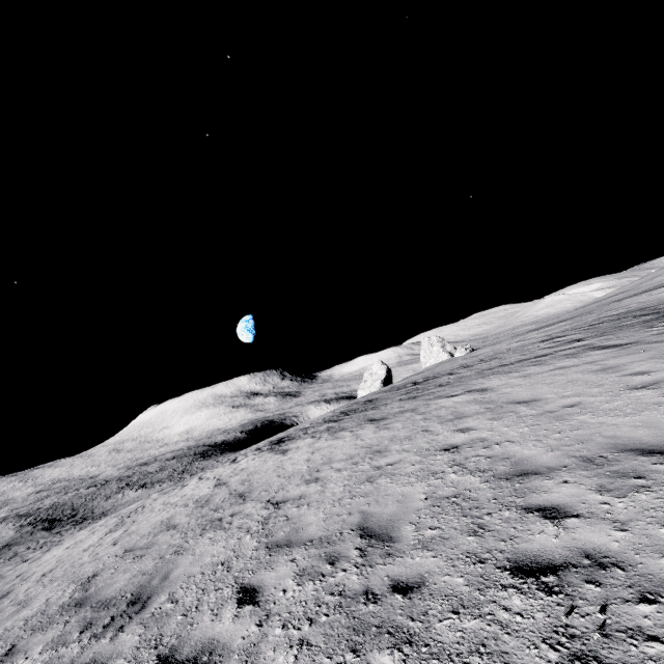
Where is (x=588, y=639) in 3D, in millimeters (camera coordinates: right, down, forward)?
(1931, 2313, 2496)

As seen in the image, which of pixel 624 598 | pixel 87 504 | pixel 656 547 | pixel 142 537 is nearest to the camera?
pixel 624 598

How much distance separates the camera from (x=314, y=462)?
10.4 m

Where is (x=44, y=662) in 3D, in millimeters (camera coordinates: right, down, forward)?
(-4011, 4603, 4625)

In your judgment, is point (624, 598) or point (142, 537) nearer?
point (624, 598)

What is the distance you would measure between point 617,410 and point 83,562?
43.4 feet

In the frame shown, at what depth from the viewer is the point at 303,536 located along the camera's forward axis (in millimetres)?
5723

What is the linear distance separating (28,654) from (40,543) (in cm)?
6832

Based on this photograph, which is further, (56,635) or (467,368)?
(467,368)

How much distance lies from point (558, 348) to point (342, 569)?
14450 millimetres

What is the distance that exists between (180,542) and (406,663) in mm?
6767

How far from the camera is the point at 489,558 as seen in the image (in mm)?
3682

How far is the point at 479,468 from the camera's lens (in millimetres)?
5934

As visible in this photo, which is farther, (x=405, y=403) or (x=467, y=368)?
(x=467, y=368)

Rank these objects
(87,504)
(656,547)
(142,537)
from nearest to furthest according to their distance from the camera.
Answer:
(656,547) → (142,537) → (87,504)

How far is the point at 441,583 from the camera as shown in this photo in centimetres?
356

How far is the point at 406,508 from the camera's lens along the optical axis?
214 inches

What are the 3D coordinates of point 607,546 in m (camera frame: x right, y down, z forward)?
(2.73, 2.12, 3.29)

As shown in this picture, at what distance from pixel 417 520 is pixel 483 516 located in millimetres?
968

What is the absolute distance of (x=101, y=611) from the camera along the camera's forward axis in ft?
18.3

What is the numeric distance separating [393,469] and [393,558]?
10.4 feet

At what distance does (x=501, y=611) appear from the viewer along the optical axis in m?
2.98

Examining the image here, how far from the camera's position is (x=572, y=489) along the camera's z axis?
4.40 metres
